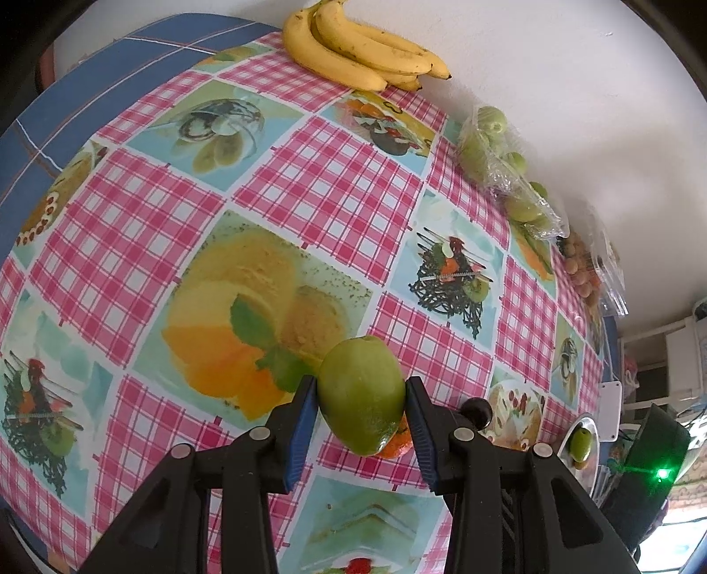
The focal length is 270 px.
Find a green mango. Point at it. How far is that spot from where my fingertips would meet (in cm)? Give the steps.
Where the fingertips would meet: at (357, 381), depth ≈ 13.1 cm
Green mango: at (359, 381), depth ≈ 10.2 cm
Forward = object depth − fingertip depth = 10.2 − 13.1 = -2.9 cm
Right of the fingertips ≈ 0.1 cm
Down from the fingertips ≈ -0.8 cm
Straight-line distance = √(forward² + right² + down²) = √((-2.9)² + 0.1² + (-0.8)²) = 3.0 cm
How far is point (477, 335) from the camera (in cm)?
21.5
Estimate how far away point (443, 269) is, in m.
0.216
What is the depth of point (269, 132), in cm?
17.6
